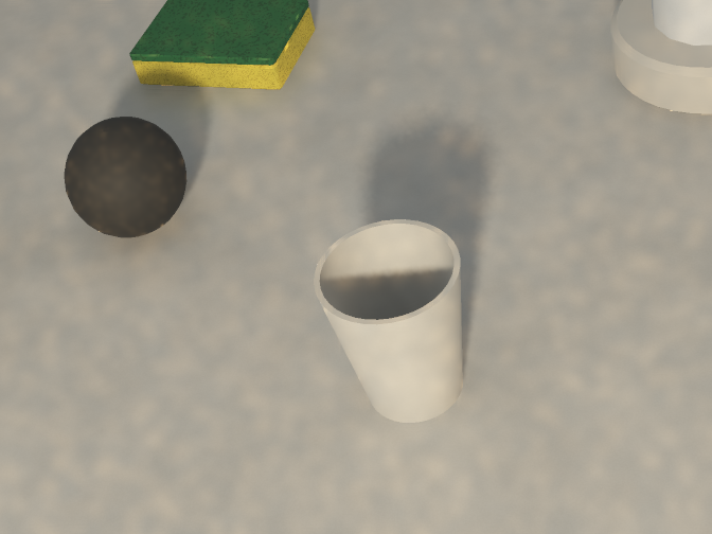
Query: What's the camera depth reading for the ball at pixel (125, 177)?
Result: Roughly 77.5 centimetres
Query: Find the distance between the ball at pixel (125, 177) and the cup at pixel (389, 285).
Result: Roughly 18.8 centimetres
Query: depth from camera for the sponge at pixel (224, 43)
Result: Roughly 91.6 centimetres
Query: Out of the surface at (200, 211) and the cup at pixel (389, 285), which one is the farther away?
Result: The surface at (200, 211)
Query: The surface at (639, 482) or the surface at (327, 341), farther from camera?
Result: The surface at (327, 341)
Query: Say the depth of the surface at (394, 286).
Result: Roughly 68.3 centimetres
